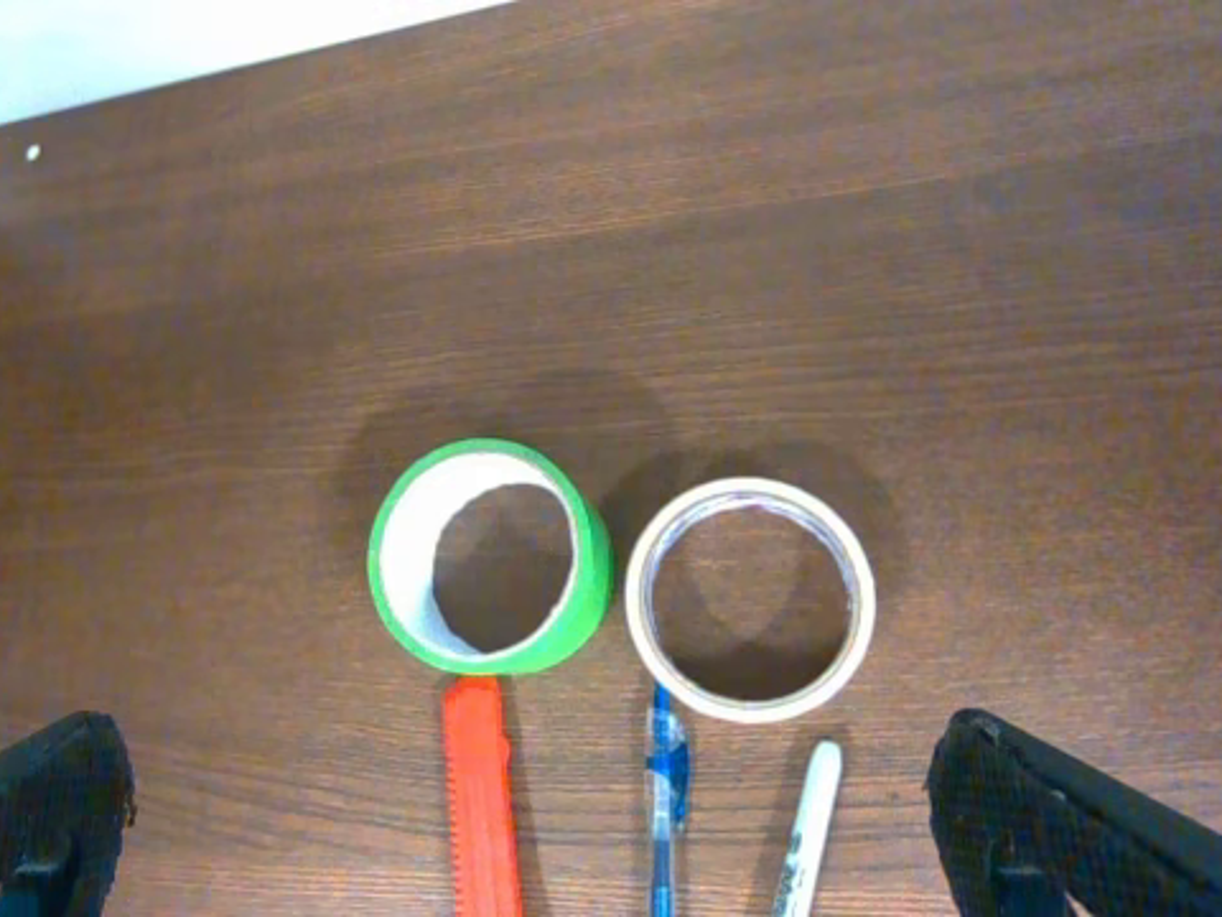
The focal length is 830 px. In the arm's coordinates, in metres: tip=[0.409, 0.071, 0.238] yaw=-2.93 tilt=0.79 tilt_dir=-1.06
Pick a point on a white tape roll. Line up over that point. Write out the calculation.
White tape roll: pixel (731, 495)
Going straight down, the gripper lands at: (707, 720)
Offset right in the picture ~ 0.013 m
Offset up in the picture ~ 0.085 m
Picture right, in the arm's axes = (cos(yaw), sin(yaw)) = (cos(-2.93), sin(-2.93)) = (-0.978, -0.210)
Picture up, in the arm's axes = (-sin(yaw), cos(yaw)) = (0.210, -0.978)
Move = offset right * picture right + offset up * picture up = 0.013 * (-0.978, -0.210) + 0.085 * (0.210, -0.978) = (0.005, -0.086) m
New position = tip + move = (0.409, 0.071) + (0.005, -0.086) = (0.414, -0.015) m
Distance to move = sqrt(0.005**2 + (-0.086)**2) = 0.086 m
Lined up before moving (within 0.02 m)? 0.086 >= 0.02, so no
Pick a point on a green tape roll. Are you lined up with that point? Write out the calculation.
Green tape roll: pixel (477, 467)
Going straight down, the gripper lands at: (707, 720)
Offset right in the picture ~ -0.088 m
Offset up in the picture ~ 0.100 m
Picture right, in the arm's axes = (cos(yaw), sin(yaw)) = (cos(-2.93), sin(-2.93)) = (-0.978, -0.210)
Picture up, in the arm's axes = (-sin(yaw), cos(yaw)) = (0.210, -0.978)
Move = offset right * picture right + offset up * picture up = -0.088 * (-0.978, -0.210) + 0.100 * (0.210, -0.978) = (0.107, -0.079) m
New position = tip + move = (0.409, 0.071) + (0.107, -0.079) = (0.516, -0.008) m
Distance to move = sqrt(0.107**2 + (-0.079)**2) = 0.133 m
Lined up (within 0.02 m)? 0.133 >= 0.02, so no
